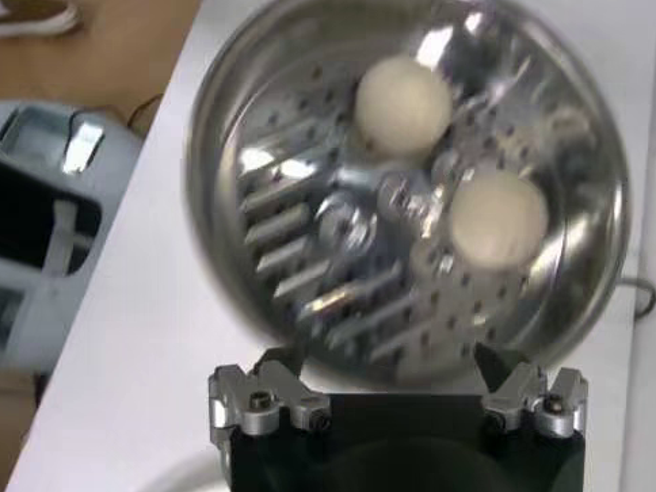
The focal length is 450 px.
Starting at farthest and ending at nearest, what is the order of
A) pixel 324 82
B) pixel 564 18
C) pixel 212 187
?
pixel 564 18
pixel 324 82
pixel 212 187

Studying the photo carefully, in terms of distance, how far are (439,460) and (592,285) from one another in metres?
0.210

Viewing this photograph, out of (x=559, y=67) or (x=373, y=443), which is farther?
(x=559, y=67)

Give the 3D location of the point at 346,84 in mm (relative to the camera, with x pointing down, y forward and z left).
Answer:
(-135, 371, -16)

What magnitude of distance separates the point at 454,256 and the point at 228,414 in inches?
9.21

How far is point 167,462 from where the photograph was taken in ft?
1.436

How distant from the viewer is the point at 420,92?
32.4 cm

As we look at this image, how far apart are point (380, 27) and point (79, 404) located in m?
0.441

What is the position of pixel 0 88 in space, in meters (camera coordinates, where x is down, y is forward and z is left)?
(-0.436, 1.318, 0.902)

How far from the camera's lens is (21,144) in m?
1.075

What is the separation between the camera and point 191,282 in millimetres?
475

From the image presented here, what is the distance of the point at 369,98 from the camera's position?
33.6 centimetres

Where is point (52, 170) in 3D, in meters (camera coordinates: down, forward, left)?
(-0.169, 1.048, 0.611)

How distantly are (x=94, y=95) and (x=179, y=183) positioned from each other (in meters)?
1.036

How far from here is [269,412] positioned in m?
0.145

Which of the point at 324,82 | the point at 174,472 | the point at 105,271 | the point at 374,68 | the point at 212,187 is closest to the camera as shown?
the point at 212,187

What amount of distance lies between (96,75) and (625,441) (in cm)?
150.4

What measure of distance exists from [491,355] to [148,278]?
378 millimetres

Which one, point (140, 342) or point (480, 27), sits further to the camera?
point (140, 342)

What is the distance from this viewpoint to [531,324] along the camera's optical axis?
1.072ft

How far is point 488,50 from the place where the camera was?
13.65 inches

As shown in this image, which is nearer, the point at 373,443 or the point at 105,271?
the point at 373,443

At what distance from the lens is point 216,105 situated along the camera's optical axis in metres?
0.300
